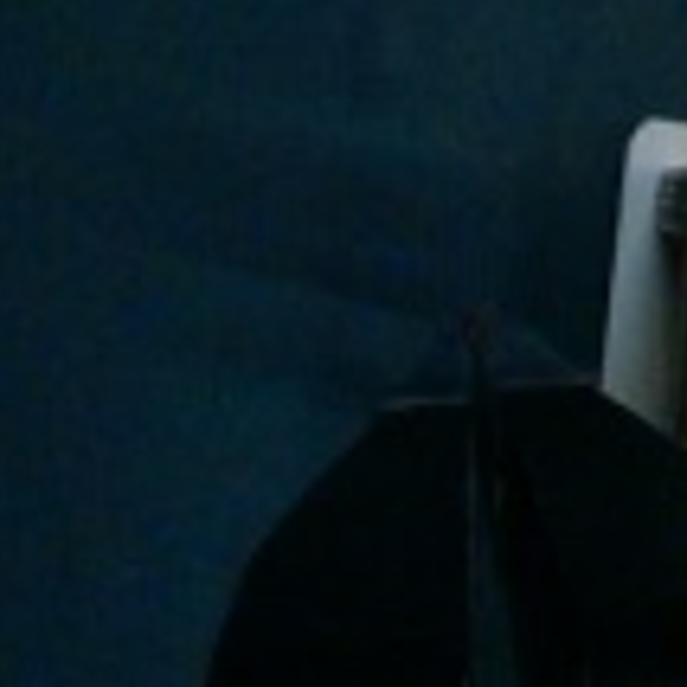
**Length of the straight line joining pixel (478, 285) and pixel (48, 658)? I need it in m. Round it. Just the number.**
0.13

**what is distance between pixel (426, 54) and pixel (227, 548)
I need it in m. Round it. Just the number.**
0.10

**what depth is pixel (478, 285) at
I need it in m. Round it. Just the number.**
0.24

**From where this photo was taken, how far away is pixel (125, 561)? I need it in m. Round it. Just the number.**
0.26

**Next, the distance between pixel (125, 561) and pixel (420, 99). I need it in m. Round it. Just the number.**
0.11

